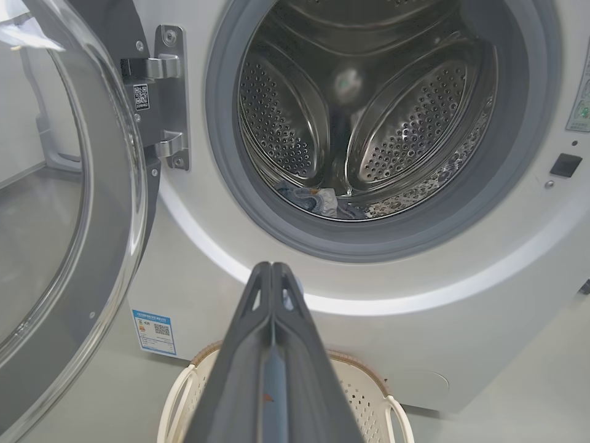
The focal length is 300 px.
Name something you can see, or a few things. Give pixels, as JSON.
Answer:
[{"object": "steel drum", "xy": [297, 122]}]

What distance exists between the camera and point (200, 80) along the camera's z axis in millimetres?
291

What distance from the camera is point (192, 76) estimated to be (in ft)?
0.947

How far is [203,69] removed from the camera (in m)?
0.287

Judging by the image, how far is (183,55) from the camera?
28.0 cm

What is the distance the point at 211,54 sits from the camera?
28.2cm
